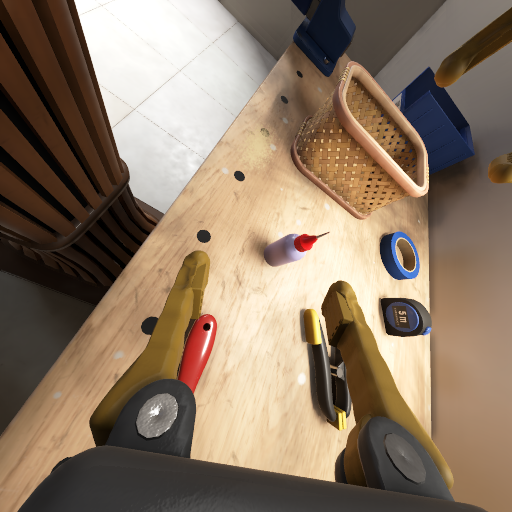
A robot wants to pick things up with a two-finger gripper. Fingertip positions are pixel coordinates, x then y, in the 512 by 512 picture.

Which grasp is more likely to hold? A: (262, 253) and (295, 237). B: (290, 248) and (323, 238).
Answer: B

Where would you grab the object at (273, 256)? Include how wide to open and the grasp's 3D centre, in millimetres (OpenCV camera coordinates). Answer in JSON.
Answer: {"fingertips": [[290, 229], [322, 257]], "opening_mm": 52, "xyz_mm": [60, -14, 212]}

